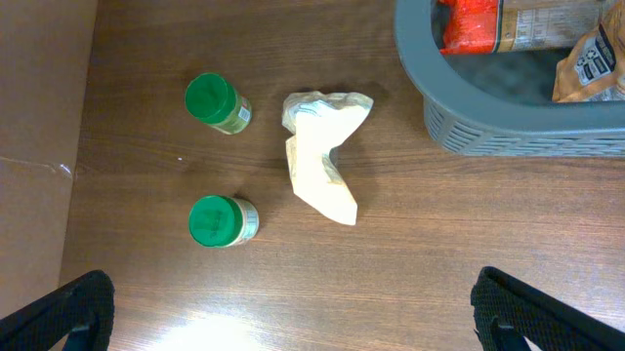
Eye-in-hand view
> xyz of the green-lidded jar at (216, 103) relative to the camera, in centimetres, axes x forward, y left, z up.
42.5, 13.1, 9.8
